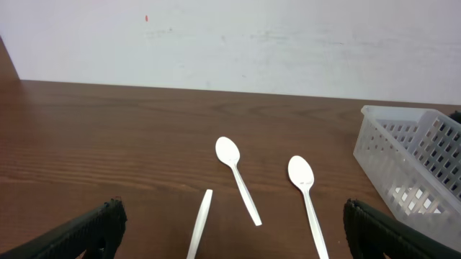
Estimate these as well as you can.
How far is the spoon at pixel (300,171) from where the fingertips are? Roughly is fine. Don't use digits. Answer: twenty-eight centimetres
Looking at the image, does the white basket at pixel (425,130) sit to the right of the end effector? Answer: yes
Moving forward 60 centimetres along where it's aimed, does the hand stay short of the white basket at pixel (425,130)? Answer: no
